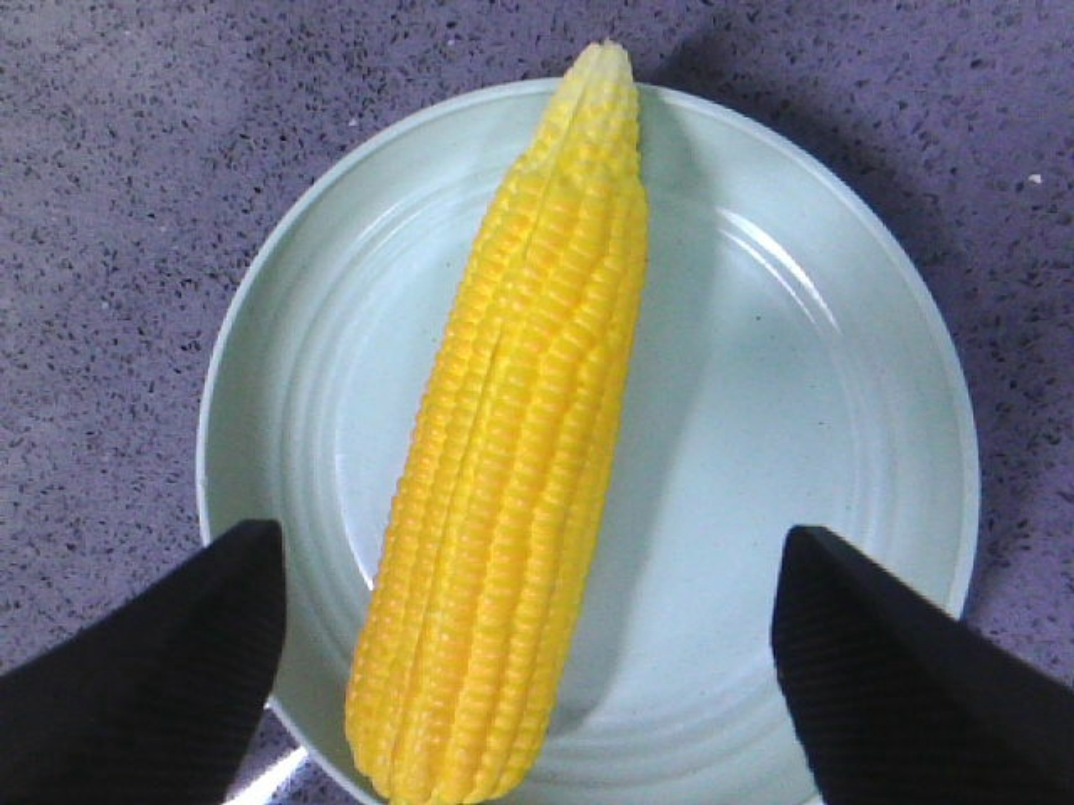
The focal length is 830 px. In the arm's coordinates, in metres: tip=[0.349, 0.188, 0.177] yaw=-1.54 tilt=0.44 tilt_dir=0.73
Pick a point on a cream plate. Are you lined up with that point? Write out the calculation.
Cream plate: pixel (796, 394)
Going straight down, the gripper lands at: (640, 481)
Error right in the picture ≈ 0.038 m
Error up in the picture ≈ 0.024 m
Picture right, in the arm's axes = (cos(yaw), sin(yaw)) = (cos(-1.54), sin(-1.54)) = (0.031, -1.000)
Picture up, in the arm's axes = (-sin(yaw), cos(yaw)) = (1.000, 0.031)
Move = error right × picture right + error up × picture up = 0.038 × (0.031, -1.000) + 0.024 × (1.000, 0.031) = (0.025, -0.037) m
Goal = tip + move = (0.349, 0.188) + (0.025, -0.037) = (0.374, 0.151) m
Length of the move = √(0.025² + (-0.037)²) = 0.045 m
Lined up (within 0.02 m)? 0.045 ≥ 0.02, so no
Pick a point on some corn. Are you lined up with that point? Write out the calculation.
Corn: pixel (464, 641)
Going straight down, the gripper lands at: (640, 481)
Error right in the picture ≈ -0.032 m
Error up in the picture ≈ -0.031 m
Picture right, in the arm's axes = (cos(yaw), sin(yaw)) = (cos(-1.54), sin(-1.54)) = (0.031, -1.000)
Picture up, in the arm's axes = (-sin(yaw), cos(yaw)) = (1.000, 0.031)
Move = error right × picture right + error up × picture up = -0.032 × (0.031, -1.000) + (-0.031) × (1.000, 0.031) = (-0.032, 0.031) m
Goal = tip + move = (0.349, 0.188) + (-0.032, 0.031) = (0.317, 0.219) m
Length of the move = √((-0.032)² + 0.031²) = 0.045 m
Lined up (within 0.02 m)? 0.045 ≥ 0.02, so no
